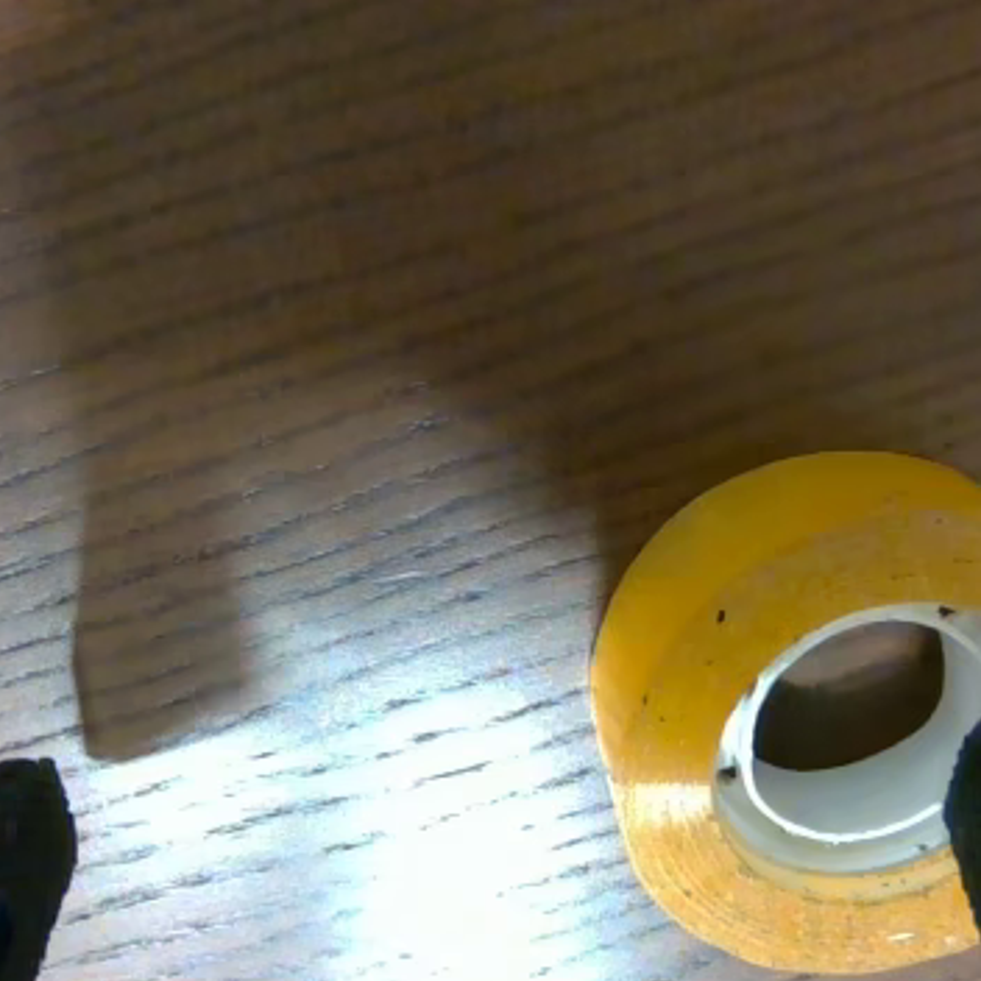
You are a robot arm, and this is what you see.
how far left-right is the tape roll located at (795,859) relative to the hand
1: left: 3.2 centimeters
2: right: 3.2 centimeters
2
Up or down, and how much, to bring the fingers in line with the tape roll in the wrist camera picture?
down: 0.5 centimeters
